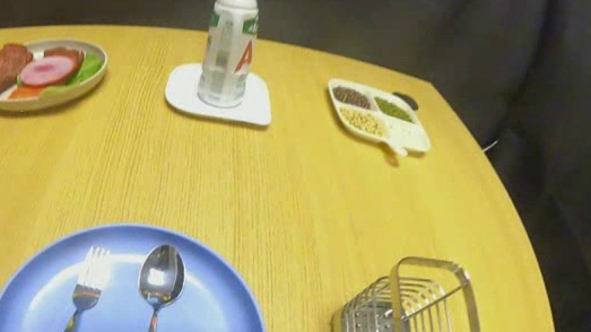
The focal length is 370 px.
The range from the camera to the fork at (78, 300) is 22 cm.
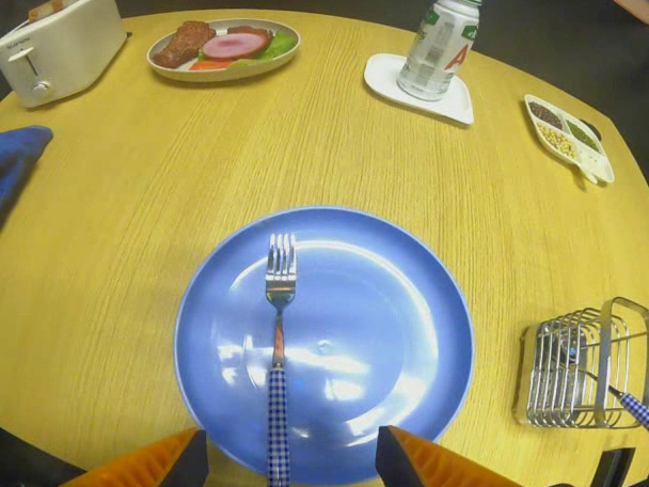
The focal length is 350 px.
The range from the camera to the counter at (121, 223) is 26 cm.
